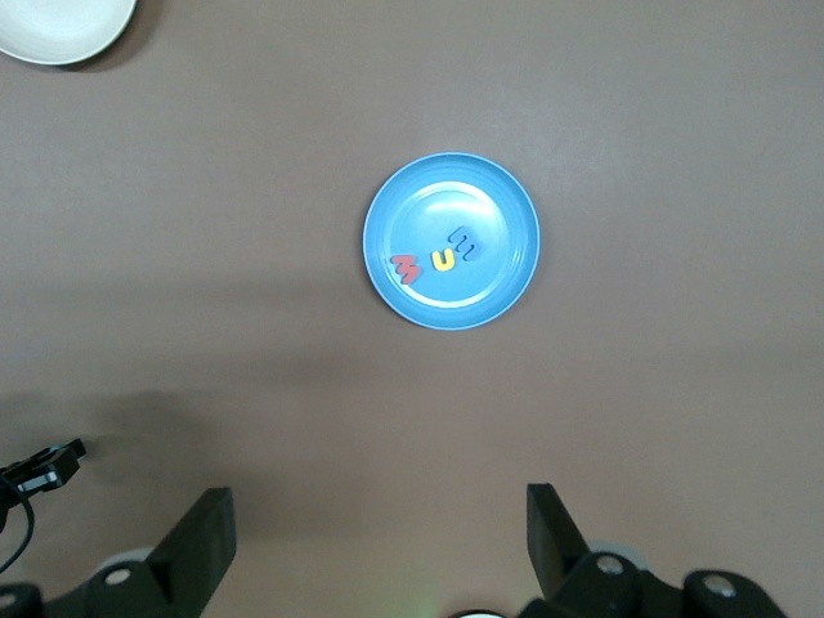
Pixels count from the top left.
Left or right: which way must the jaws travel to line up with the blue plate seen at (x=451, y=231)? right
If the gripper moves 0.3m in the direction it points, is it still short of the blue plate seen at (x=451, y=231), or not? yes
